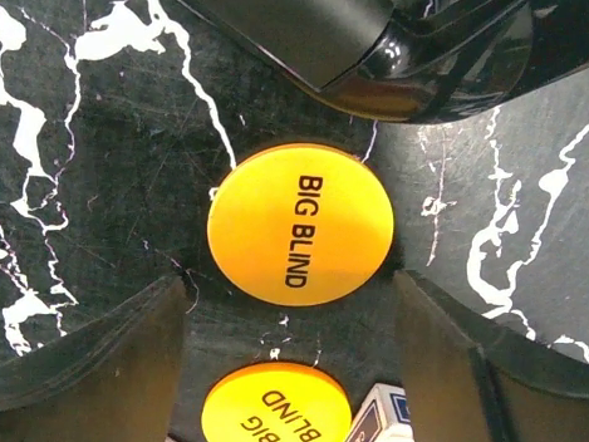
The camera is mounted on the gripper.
Prompt: What's the range from the camera to the surface at x=72, y=181?
Response: 135 mm

Prompt: I need to know if the surface at x=175, y=162 is closer than 110 mm to the camera.
Response: no

Prompt: which of the surface at x=10, y=397 and the surface at x=33, y=247 does the camera see from farther away
Response: the surface at x=33, y=247

Prompt: How far does the camera sit from the surface at x=178, y=114?
Response: 127 mm

Prompt: Judging from the image, how far is the surface at x=33, y=247 from the surface at x=175, y=162?
Response: 47 mm

